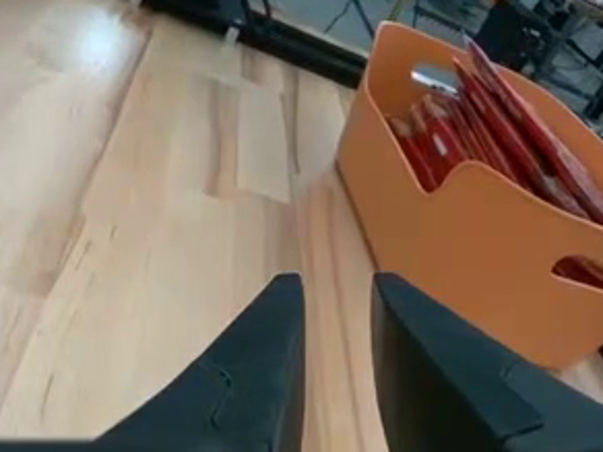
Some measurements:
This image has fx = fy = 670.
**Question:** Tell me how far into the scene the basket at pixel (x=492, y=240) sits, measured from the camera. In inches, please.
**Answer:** The depth is 14.7 inches.

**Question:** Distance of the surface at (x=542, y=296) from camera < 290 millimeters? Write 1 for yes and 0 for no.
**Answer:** 0

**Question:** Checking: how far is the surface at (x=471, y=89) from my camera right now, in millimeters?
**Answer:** The camera is 531 millimeters from the surface at (x=471, y=89).

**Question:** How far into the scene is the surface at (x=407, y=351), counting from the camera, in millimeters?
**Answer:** Close to 84 millimeters.

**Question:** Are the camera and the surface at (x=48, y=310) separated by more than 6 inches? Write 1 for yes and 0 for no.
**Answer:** 1

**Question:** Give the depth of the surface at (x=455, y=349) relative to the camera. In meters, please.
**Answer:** About 0.078 meters from the camera.

